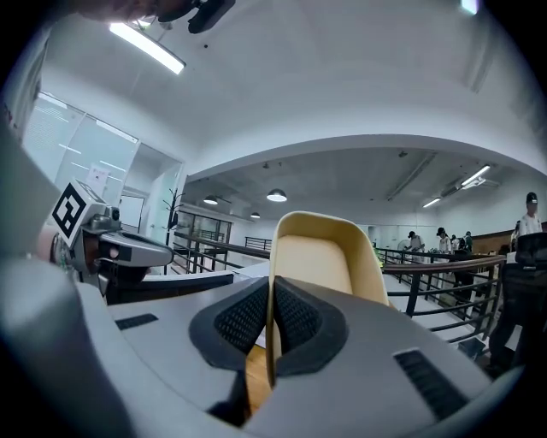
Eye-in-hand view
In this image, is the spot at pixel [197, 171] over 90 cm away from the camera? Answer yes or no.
yes
